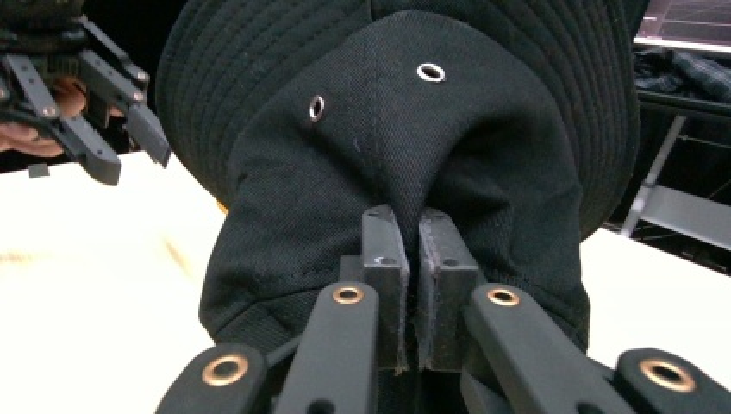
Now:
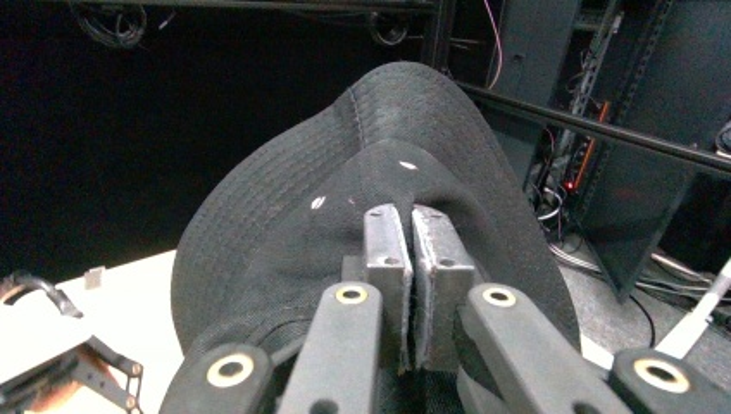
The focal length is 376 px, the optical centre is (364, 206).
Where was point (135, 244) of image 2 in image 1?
hidden
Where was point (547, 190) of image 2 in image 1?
hidden
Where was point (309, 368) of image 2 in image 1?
on the gripper
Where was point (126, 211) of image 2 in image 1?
hidden
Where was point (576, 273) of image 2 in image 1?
hidden
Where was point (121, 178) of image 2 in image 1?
hidden
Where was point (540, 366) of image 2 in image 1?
on the gripper
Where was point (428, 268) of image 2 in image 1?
moved
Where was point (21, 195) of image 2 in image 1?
out of view
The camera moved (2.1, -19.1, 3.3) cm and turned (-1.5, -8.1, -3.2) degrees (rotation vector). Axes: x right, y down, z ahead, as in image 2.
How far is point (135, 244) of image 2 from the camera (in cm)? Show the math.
In image 1: hidden, so can't triangulate
Estimated depth: about 118.4 cm
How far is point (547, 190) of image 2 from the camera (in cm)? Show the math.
In image 1: hidden, so can't triangulate
Estimated depth: about 170.5 cm
